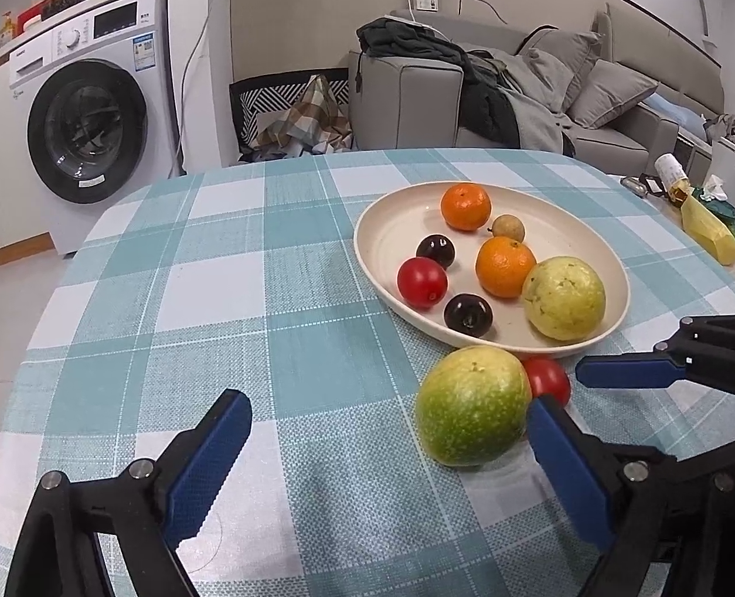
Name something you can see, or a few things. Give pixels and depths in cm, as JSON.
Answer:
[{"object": "guava", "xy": [472, 405], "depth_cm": 12.1}, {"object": "tomato", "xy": [547, 378], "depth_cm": 14.6}]

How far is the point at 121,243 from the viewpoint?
10.93 inches

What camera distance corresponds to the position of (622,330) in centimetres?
20.5

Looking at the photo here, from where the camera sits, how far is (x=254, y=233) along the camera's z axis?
286 millimetres

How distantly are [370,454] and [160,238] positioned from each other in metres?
0.258

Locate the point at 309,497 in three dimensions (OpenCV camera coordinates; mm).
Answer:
(-25, 84, 134)

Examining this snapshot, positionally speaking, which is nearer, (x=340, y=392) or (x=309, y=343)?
(x=340, y=392)

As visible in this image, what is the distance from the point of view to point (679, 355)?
0.126 meters

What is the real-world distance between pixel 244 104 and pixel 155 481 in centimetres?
160.6

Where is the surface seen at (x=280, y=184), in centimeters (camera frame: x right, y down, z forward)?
(-9.2, -11.9, 35.8)

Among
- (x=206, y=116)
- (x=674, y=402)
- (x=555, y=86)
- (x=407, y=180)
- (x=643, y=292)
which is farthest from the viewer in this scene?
(x=555, y=86)

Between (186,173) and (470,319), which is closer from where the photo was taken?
(470,319)

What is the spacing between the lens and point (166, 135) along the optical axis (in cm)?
90.3

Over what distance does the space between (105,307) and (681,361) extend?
1.179 ft

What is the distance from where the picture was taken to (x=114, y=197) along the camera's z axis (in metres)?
0.946

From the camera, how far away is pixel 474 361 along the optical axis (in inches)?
5.18

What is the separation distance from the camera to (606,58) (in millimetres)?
1288

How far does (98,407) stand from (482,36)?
1785 mm
